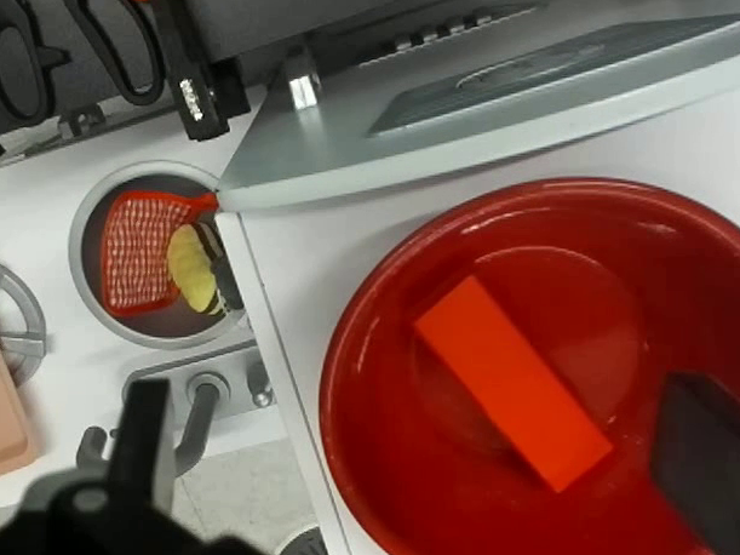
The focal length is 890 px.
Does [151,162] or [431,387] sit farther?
[151,162]

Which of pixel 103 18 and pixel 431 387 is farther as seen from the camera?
pixel 103 18

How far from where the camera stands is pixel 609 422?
1.181ft

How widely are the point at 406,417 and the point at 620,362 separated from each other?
0.085 meters

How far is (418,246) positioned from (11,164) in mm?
533

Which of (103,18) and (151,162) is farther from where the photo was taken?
(151,162)

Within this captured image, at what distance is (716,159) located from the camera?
33.8cm

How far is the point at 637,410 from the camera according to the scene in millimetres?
359

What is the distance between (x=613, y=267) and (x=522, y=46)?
0.497ft

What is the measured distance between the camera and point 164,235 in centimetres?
75.0

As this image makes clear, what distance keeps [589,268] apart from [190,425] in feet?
1.361

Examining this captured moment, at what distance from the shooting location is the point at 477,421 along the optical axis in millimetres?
358

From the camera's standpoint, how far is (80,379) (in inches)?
29.96

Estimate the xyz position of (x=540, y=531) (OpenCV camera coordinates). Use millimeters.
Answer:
(64, 97, 345)

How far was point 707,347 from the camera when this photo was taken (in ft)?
1.110

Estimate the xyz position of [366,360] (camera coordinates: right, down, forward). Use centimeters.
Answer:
(-0.2, 3.0, 32.0)

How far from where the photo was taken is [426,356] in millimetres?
351
